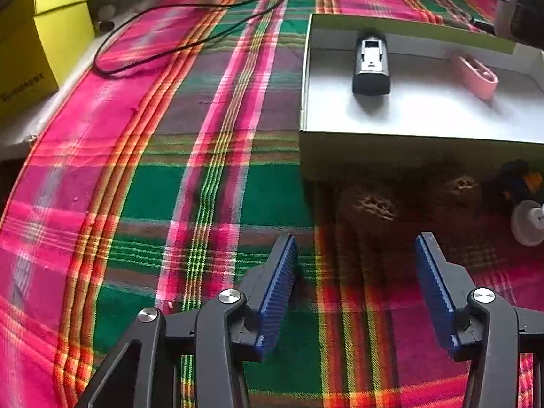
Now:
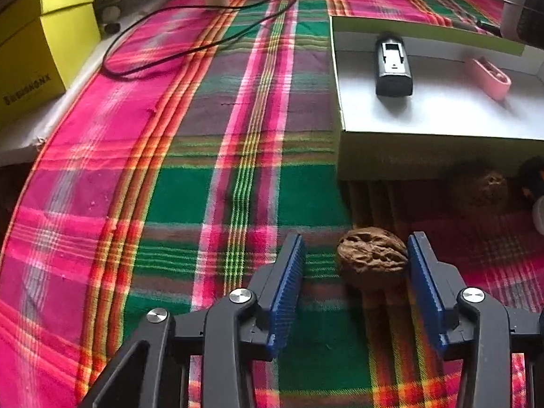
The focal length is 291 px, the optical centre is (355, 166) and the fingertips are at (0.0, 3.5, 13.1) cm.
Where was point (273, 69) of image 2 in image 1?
[253, 67]
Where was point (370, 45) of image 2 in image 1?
[352, 43]
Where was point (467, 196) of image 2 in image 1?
[437, 199]
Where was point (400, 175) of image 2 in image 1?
[368, 176]
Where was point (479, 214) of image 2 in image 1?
[450, 219]
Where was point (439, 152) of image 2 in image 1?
[412, 153]
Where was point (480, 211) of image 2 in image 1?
[451, 216]
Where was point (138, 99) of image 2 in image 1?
[123, 97]
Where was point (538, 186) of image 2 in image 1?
[519, 190]
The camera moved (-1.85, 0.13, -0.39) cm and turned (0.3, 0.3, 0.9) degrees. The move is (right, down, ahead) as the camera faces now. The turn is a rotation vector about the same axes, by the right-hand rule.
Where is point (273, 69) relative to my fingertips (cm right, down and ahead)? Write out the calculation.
Same point in image 1: (253, 67)
Lens distortion: too large to triangulate
Depth by eye ≈ 21.9 cm
Right of the camera ≈ -6.7 cm
Down from the camera ≈ -7.8 cm
Offset = (right, down, depth) - fingertips = (-6.7, -7.8, 21.9) - (0.0, 3.5, 13.1) = (-6.7, -11.3, 8.8) cm
Between the fingers? no
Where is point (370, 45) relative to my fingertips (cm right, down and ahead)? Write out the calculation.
Same point in image 1: (352, 43)
Lens distortion: too large to triangulate
Depth by eye ≈ 24.2 cm
Right of the camera ≈ 1.4 cm
Down from the camera ≈ -10.7 cm
Offset = (right, down, depth) - fingertips = (1.4, -10.7, 24.2) - (0.0, 3.5, 13.1) = (1.4, -14.2, 11.1) cm
Between the fingers? no
